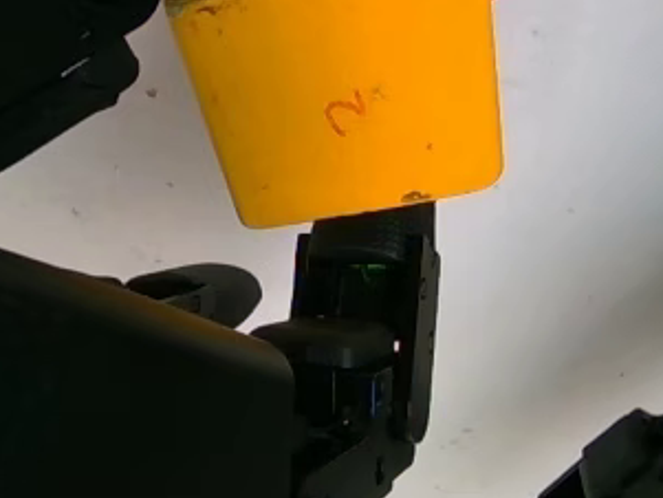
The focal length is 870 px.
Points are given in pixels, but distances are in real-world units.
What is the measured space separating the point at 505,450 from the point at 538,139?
0.640 ft

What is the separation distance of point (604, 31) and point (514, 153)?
50 mm

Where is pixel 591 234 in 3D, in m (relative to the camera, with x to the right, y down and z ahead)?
(0.090, -0.006, 0.319)

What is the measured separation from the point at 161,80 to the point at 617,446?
0.684 feet

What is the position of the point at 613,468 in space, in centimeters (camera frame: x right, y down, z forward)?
(9.7, 7.5, 32.9)

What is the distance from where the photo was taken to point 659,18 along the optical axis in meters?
0.253

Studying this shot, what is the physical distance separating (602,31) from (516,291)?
117 millimetres

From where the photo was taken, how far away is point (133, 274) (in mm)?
320

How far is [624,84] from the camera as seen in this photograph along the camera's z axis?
0.886 feet

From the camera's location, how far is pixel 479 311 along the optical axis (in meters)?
0.350

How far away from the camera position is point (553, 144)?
286 mm

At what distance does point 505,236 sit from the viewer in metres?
0.318

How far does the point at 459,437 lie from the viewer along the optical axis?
420mm

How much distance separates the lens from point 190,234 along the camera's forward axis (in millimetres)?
307

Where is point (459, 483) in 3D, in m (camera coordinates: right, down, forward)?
(0.061, 0.114, 0.453)

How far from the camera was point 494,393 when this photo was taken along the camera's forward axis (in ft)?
1.290

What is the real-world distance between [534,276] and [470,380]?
2.71 inches
